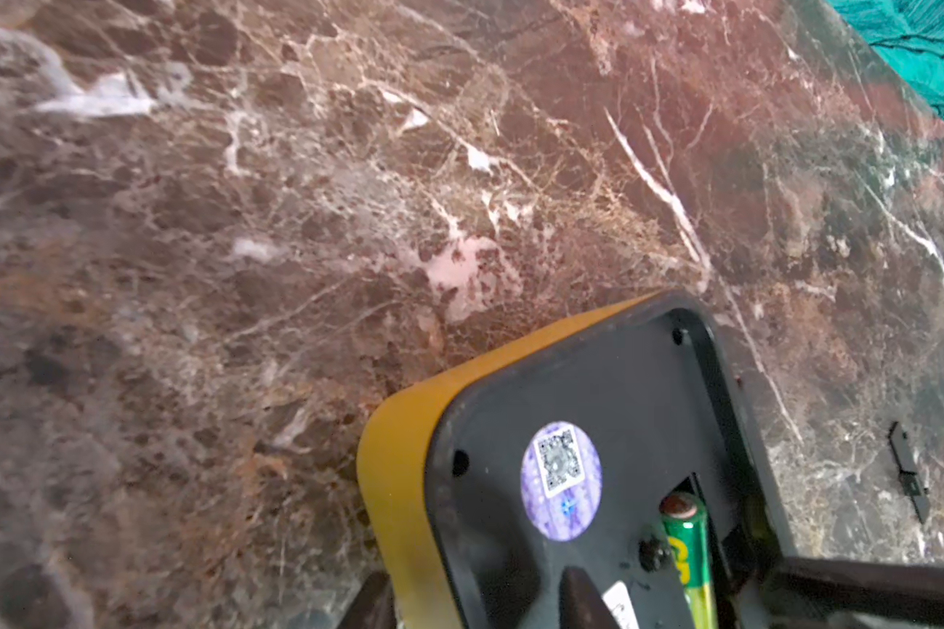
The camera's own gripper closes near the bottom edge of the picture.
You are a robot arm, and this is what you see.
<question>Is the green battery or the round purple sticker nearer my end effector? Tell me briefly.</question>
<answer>The round purple sticker.</answer>
